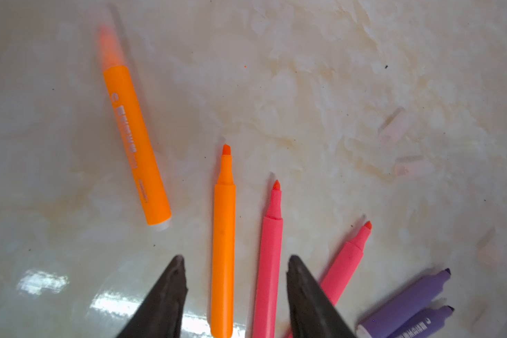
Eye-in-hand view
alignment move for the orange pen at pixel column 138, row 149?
It needs 57 mm left and 18 mm up.
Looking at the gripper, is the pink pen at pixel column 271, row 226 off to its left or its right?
Looks like right.
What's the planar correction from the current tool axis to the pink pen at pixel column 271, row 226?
Move the gripper 29 mm right and 43 mm down.
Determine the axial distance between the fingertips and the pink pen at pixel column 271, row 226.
62 mm ahead.
